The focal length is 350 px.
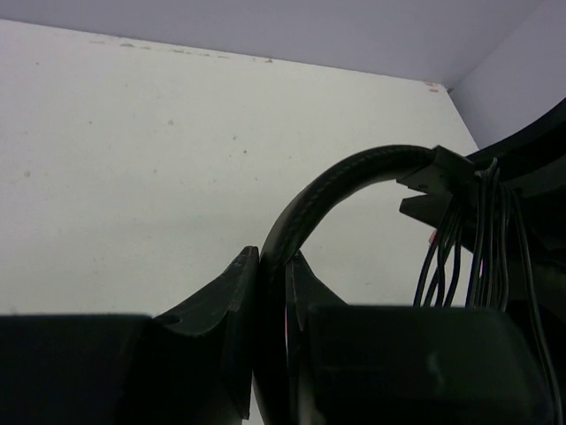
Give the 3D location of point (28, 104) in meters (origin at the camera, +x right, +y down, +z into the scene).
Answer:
(-0.305, -0.133, 0.406)

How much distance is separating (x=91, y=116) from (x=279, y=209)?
0.870 feet

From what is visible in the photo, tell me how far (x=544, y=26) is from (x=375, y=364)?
2.895ft

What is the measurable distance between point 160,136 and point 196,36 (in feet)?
0.66

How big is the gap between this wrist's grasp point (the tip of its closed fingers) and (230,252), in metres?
0.27

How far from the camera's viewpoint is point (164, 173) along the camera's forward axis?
43.2 cm

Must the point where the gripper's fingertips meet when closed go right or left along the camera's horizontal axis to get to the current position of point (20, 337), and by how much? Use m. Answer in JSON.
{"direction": "left", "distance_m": 0.020}

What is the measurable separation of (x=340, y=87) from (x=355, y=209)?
267mm

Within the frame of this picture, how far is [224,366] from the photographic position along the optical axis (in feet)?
0.23

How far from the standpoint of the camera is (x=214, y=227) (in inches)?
16.66

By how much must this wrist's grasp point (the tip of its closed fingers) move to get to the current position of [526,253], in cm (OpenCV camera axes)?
(12.6, 0.2, 2.1)

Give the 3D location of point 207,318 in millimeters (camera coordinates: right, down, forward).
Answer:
(-17, 22, 76)

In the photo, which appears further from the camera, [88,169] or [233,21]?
[233,21]

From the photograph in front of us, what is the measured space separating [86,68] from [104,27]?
8.1 cm

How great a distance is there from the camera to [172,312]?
0.08 metres

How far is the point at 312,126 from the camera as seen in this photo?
1.880 feet

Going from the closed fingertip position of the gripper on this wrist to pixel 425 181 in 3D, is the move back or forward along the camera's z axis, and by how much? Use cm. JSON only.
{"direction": "forward", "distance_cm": 2.7}

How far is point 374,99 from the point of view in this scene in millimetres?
674

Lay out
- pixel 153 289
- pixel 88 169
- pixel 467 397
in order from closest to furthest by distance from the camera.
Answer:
pixel 467 397 → pixel 153 289 → pixel 88 169

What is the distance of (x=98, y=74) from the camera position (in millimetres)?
462

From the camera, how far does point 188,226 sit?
412 mm

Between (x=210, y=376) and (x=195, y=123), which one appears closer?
(x=210, y=376)

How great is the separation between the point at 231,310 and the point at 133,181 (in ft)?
1.23

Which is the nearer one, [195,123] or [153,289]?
[153,289]

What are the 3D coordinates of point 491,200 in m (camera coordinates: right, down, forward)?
(0.098, -0.008, 0.164)

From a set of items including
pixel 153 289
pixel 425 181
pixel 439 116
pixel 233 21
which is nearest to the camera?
pixel 425 181

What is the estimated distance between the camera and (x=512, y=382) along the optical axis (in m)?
0.03
